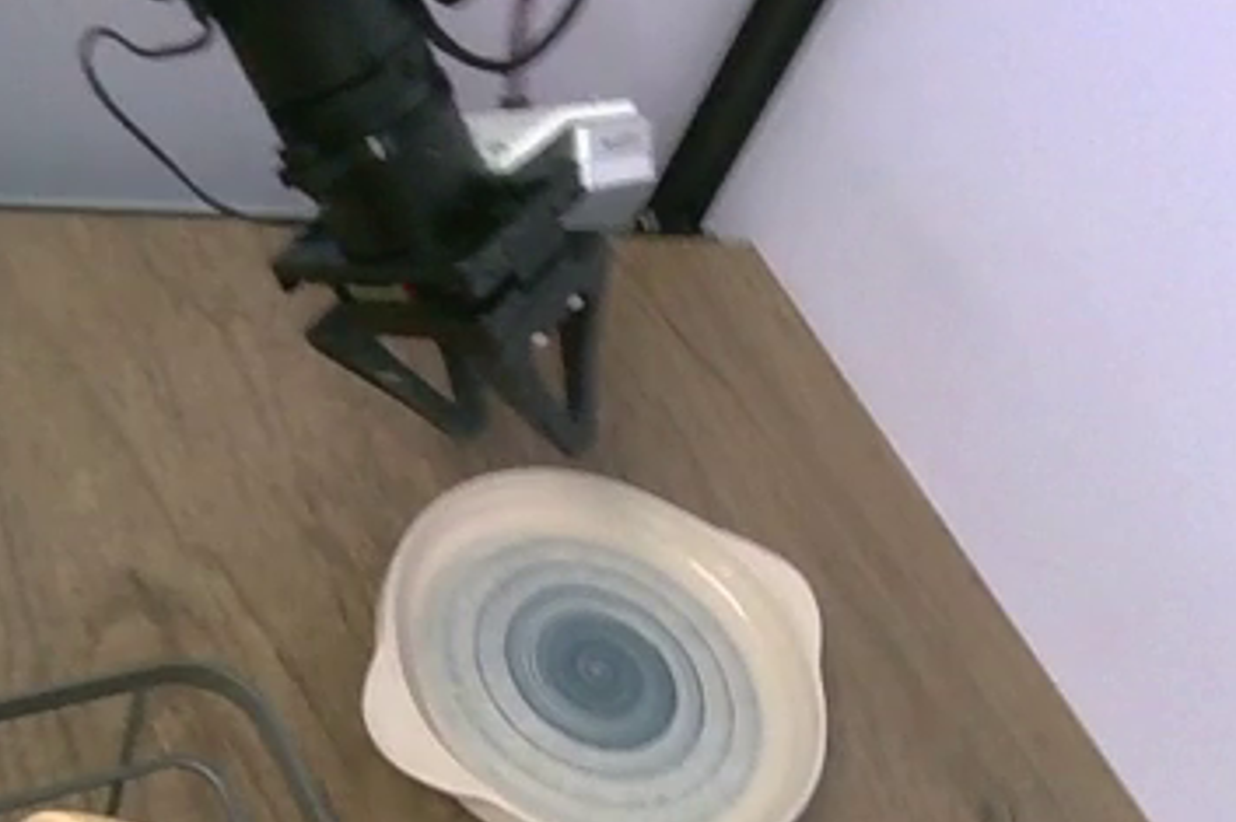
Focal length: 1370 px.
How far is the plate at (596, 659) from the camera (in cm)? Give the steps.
Physical size ≈ 18.4 cm
Edge pixels: (388, 577), (816, 778)
Apparent size = √((816 − 388)² + (778 − 577)²) = 473 px
Distance from the camera = focal length × physical size / apparent size = 1370 × 18.4 / 473 = 53.3 cm
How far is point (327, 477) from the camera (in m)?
0.567
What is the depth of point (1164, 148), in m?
0.594
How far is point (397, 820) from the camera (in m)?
0.478
